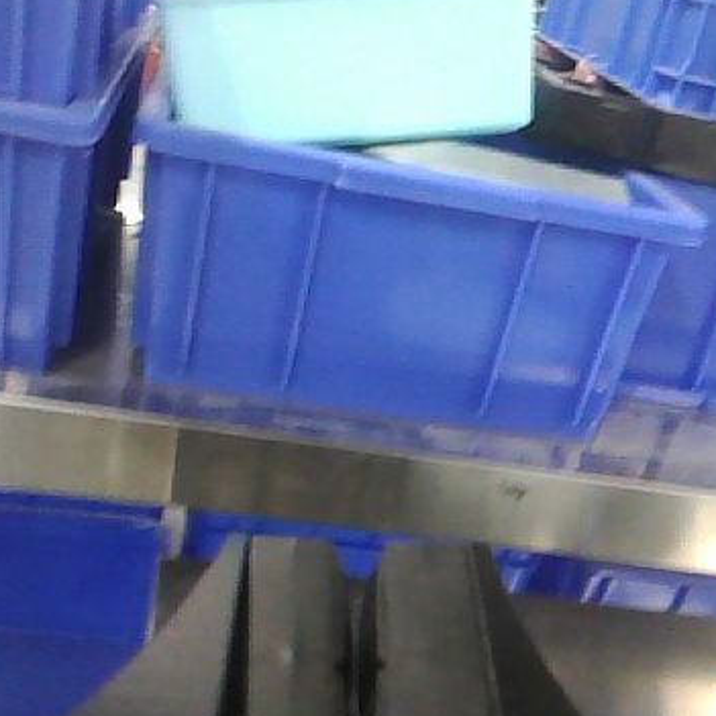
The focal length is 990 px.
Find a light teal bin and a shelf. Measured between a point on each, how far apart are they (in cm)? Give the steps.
Light teal bin: pixel (349, 47), depth ≈ 57.6 cm
Shelf: pixel (307, 478), depth ≈ 60.0 cm
Gap across the image ≈ 25.5 cm
Depth gap = 60.0 − 57.6 = 2.4 cm
Total distance = √(gap across the image² + depth gap²) = √(25.5² + 2.4²) = 25.6 cm
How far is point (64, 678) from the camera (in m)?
1.019
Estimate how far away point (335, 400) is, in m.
0.628
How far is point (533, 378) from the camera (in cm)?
65.1
